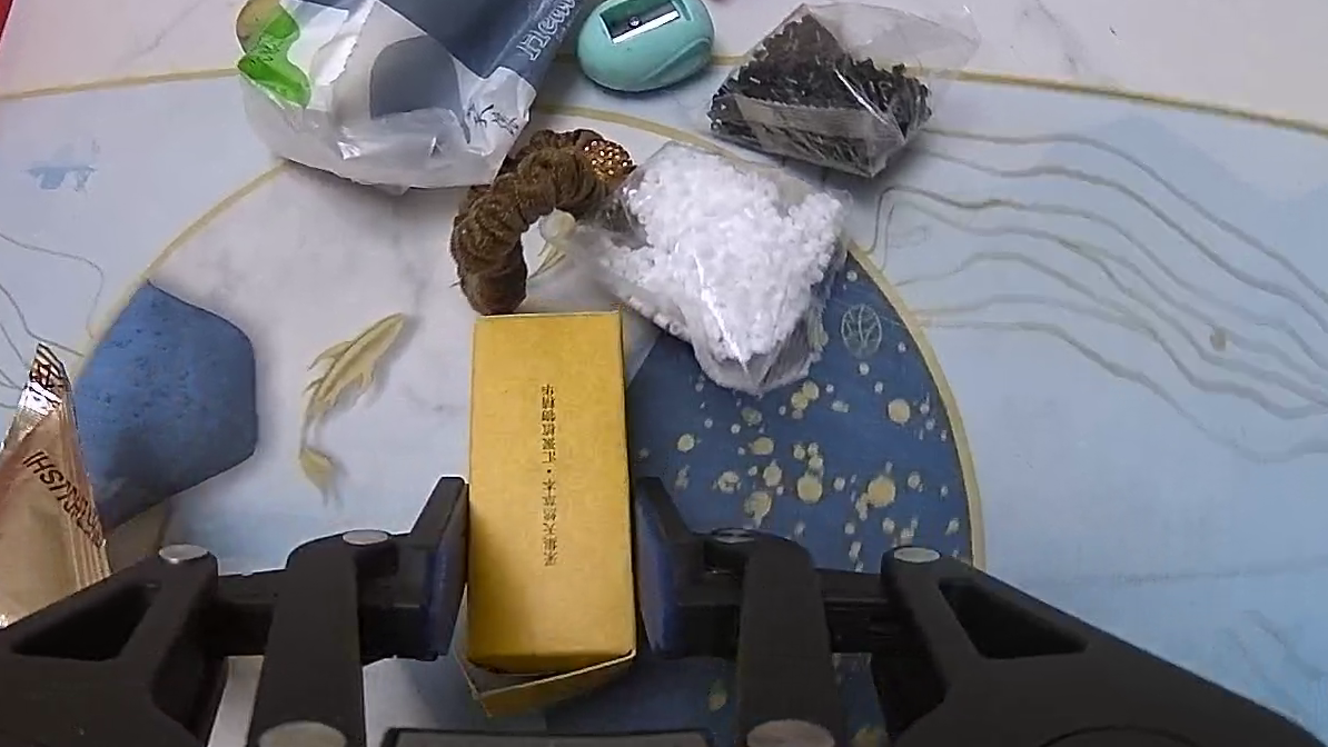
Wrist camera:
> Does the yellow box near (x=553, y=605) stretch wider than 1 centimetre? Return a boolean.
true
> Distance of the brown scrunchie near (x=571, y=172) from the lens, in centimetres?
approx. 17.2 centimetres
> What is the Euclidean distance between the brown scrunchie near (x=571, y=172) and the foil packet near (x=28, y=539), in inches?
approx. 5.5 inches
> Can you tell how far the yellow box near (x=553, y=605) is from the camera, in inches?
approx. 5.0 inches
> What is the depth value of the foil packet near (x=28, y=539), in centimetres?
approx. 14.6 centimetres
